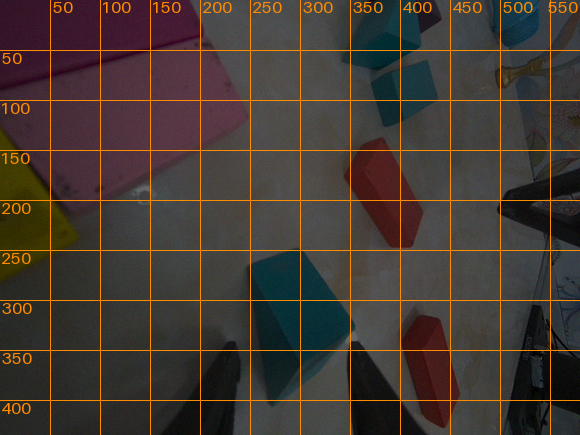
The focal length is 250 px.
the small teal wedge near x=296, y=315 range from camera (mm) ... 95
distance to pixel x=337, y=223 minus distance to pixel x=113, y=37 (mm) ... 70
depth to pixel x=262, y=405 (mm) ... 106
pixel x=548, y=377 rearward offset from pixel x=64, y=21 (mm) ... 263
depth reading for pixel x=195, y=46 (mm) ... 82
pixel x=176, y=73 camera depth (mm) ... 78
